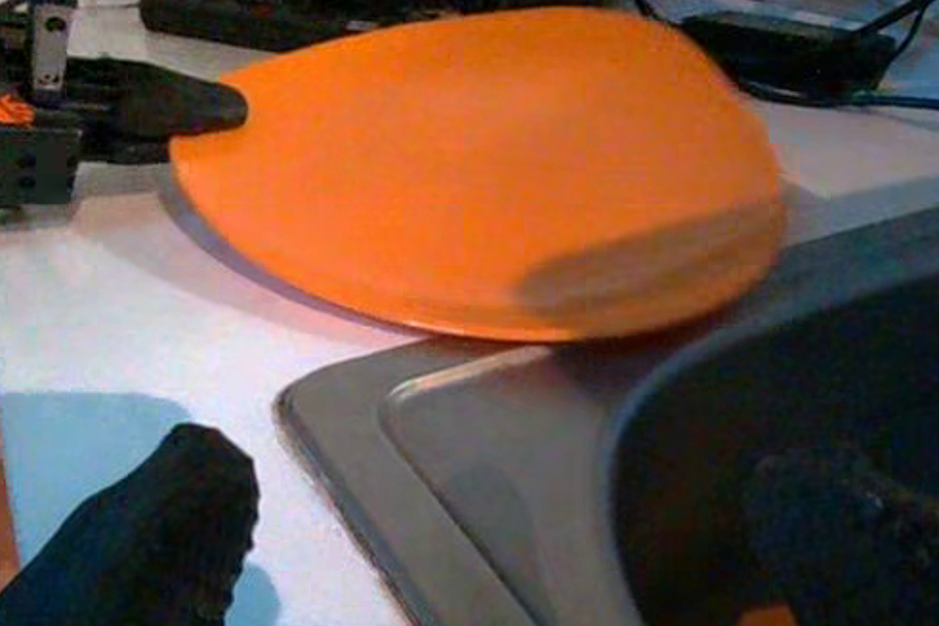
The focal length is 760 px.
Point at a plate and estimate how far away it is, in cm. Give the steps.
Pixel: (483, 161)
Endpoints: (194, 210), (773, 152)
Apparent size = sqrt((773 - 194)^2 + (210 - 152)^2) = 582 px
Real size: about 23.5 cm
Depth = focal length * real size / apparent size = 760 * 23.5 / 582 = 30.7 cm
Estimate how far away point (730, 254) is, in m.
0.275
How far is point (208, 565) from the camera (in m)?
0.084
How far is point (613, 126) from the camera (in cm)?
32.9
